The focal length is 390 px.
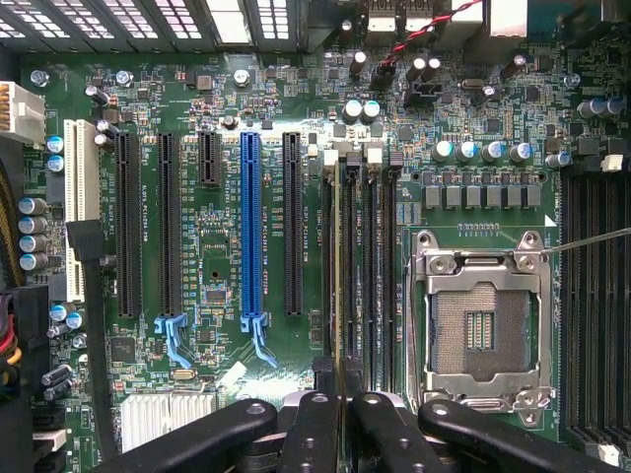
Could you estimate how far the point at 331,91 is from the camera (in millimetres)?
198

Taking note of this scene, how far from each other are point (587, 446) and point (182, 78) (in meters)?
0.272

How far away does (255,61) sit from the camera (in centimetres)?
19.7

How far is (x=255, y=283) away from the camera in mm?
190

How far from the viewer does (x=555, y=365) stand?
0.202 metres

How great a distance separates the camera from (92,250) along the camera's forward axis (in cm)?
17.7

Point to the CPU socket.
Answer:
(483, 315)

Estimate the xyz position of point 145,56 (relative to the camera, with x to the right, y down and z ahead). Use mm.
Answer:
(-86, -94, 195)

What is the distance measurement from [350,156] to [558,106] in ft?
0.386

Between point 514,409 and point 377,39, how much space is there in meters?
0.200

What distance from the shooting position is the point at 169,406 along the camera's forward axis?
0.190m

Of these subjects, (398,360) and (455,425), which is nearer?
(455,425)

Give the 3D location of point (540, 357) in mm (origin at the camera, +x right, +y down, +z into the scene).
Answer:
(118, 60, 200)

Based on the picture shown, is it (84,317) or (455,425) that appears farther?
(84,317)

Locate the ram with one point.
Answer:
(339,265)

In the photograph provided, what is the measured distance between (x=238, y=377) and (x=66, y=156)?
136 millimetres

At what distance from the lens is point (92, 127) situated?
186mm

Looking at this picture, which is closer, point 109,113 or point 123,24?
point 123,24

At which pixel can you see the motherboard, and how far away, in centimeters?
[207,197], 19.7 centimeters

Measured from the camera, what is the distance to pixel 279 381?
0.652 feet
